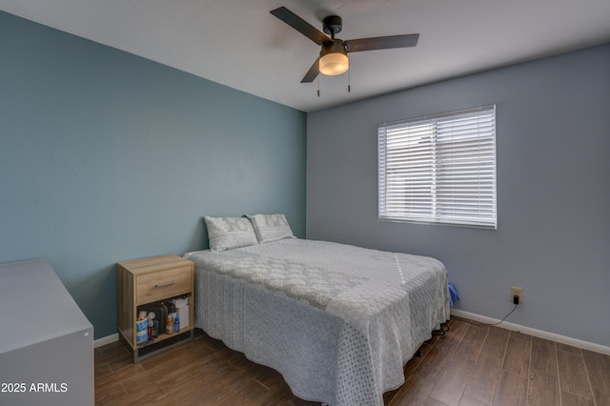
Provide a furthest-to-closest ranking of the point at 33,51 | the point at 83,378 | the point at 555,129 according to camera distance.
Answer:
the point at 555,129 > the point at 33,51 > the point at 83,378

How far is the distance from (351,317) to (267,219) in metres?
2.10

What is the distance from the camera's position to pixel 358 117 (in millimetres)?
3555

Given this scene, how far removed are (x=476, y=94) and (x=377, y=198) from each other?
146cm

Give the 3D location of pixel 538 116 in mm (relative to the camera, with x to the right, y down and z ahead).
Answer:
(2060, -760, 2402)

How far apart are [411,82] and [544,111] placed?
1202 millimetres

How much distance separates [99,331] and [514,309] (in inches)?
143

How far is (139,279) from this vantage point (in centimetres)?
203

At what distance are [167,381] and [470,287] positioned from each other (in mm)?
2779

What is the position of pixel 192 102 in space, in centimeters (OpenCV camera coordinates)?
(-115, -103, 279)

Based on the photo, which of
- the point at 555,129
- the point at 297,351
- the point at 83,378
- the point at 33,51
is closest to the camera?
the point at 83,378

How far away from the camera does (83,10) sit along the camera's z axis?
5.94 feet

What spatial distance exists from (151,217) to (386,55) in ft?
8.37

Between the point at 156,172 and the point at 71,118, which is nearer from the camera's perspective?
the point at 71,118

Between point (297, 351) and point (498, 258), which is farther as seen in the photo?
point (498, 258)

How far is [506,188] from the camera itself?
8.37 feet

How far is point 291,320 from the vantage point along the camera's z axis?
1669mm

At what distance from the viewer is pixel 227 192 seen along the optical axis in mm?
3141

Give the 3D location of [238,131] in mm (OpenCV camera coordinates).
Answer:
(-784, -841, 3230)

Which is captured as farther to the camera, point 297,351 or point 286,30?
point 286,30

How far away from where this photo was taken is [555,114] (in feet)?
7.66

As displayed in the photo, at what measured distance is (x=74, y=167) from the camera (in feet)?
6.90

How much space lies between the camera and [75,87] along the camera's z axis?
2096mm
